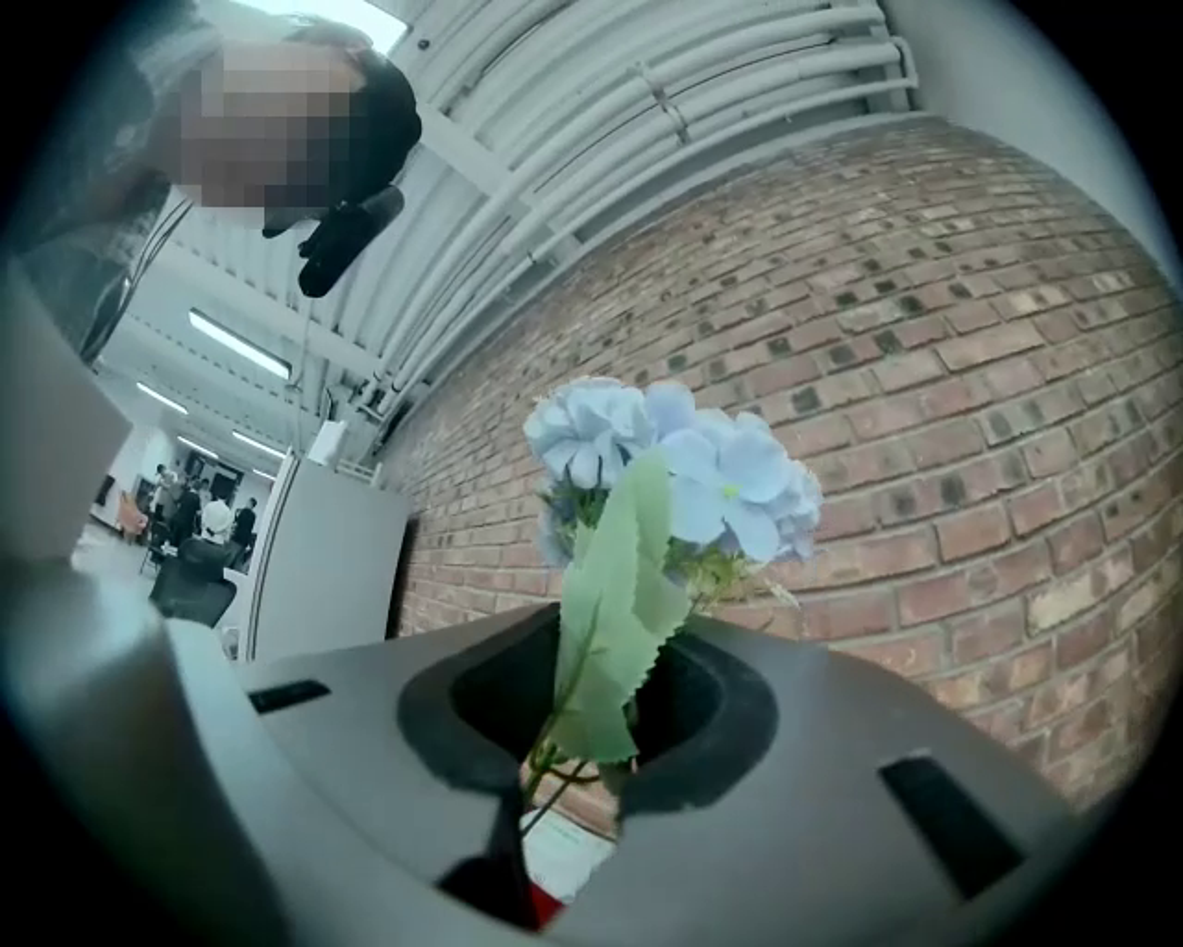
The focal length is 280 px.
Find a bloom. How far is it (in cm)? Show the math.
Pixel: (594, 426)
Edge pixels: (548, 471), (631, 389)
Span in pixels = √((631 − 548)² + (471 − 389)²) = 117 px
True span ≈ 4.3 cm
Distance = focal length × true span / span in pixels = 280 × 4.3 / 117 = 10.3 cm
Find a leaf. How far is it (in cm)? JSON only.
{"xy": [605, 672], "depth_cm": 7.1}
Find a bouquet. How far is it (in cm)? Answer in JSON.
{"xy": [699, 474], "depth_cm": 9.2}
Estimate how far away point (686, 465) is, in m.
0.09
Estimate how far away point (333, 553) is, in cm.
79.3
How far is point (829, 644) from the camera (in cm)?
23.5
